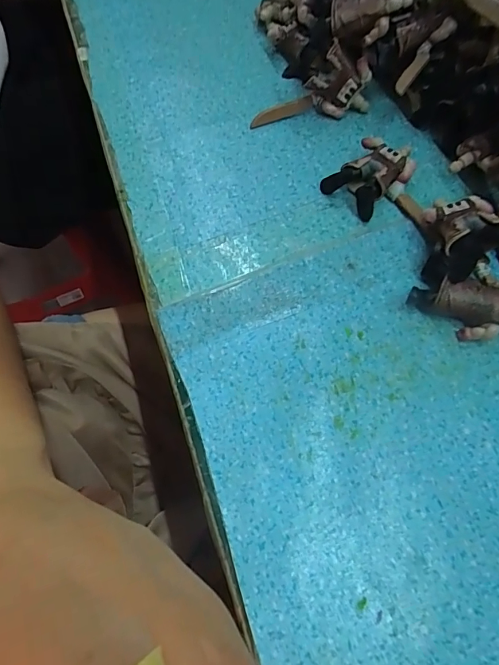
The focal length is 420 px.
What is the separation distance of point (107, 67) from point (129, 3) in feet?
0.28

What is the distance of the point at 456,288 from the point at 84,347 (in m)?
0.33

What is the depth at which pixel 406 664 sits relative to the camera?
0.542 feet

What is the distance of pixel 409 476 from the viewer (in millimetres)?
195

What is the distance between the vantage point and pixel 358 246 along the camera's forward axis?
0.24m

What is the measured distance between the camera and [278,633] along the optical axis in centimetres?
17.0

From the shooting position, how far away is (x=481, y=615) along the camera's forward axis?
172 millimetres

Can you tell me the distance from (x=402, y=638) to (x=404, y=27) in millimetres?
324

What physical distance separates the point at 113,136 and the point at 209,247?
0.11m

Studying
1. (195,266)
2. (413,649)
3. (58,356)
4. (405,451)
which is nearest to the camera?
(413,649)

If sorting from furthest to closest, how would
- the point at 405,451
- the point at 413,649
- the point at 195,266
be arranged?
the point at 195,266 → the point at 405,451 → the point at 413,649

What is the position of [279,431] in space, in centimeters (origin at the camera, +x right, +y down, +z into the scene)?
(1.4, 4.8, 20.3)

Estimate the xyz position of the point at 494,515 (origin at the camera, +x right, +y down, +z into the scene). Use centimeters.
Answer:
(10.8, 8.1, 18.8)

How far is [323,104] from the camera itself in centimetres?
28.5

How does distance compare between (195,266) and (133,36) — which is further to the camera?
(133,36)

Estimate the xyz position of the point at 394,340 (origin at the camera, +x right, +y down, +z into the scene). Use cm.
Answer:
(7.7, 0.4, 22.4)

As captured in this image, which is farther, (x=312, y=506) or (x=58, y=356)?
(x=58, y=356)

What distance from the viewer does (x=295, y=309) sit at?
230mm

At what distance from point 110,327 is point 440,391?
1.079ft

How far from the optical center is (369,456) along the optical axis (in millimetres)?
199

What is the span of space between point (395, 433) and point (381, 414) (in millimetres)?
11

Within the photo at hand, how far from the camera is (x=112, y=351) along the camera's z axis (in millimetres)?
418

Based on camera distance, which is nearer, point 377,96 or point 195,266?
point 195,266
